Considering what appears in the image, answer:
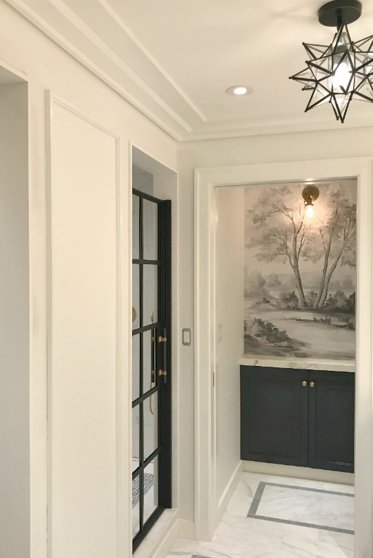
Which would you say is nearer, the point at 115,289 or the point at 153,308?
the point at 115,289

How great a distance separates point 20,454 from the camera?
1.55 meters

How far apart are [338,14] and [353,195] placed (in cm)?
244

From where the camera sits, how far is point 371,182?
2.61 m

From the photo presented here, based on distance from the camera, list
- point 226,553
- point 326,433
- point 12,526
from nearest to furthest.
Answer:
point 12,526 < point 226,553 < point 326,433

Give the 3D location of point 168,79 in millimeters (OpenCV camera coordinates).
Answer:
(-76, -831, 2094)

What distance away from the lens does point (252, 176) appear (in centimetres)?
281

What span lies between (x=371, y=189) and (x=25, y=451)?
2068 millimetres

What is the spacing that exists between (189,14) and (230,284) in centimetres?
221

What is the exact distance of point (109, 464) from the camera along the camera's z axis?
208 centimetres

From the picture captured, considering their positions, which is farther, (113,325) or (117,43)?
(113,325)

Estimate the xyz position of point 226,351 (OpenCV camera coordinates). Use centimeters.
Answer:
(27, 50, 345)

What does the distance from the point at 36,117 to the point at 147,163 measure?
112 centimetres

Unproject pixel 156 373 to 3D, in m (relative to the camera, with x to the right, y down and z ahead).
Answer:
(-0.17, 0.54, 2.88)

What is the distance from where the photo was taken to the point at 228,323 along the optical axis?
354cm

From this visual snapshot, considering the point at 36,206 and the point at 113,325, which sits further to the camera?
the point at 113,325

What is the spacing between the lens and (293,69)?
6.62 ft

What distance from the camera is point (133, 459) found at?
8.83 feet

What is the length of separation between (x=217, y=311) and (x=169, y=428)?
78cm

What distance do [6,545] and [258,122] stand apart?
2265 mm

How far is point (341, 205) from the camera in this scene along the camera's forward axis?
3852mm

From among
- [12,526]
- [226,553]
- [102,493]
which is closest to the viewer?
[12,526]

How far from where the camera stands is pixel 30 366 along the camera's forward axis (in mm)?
1539
